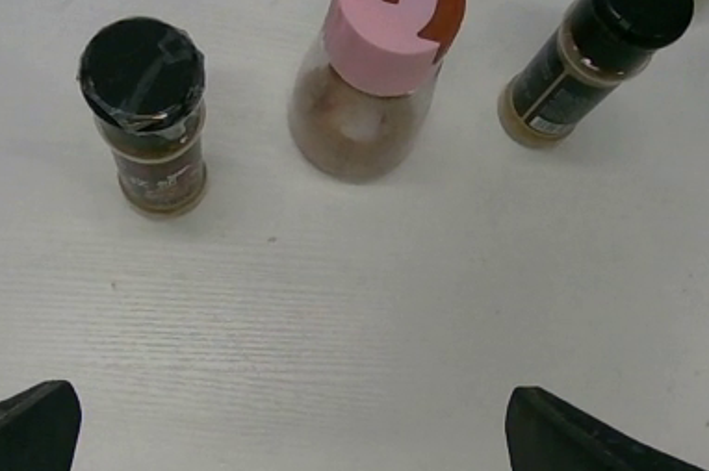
Input: The pink-lidded jar at pixel [360, 99], left or right of the fingertips, and how much?
A. 2.1 cm to the left B. 2.1 cm to the right
Output: B
Input: Do you know how far the fingertips are from the tiny dark-capped jar at pixel [143, 80]?
A. 2.9 cm B. 6.3 cm C. 29.2 cm D. 13.6 cm
Output: D
Input: Measured only along the gripper's pointing direction, how far away from the fingertips is the pink-lidded jar at pixel [360, 99]?
A. 10.8 cm B. 7.2 cm C. 16.2 cm
Output: C
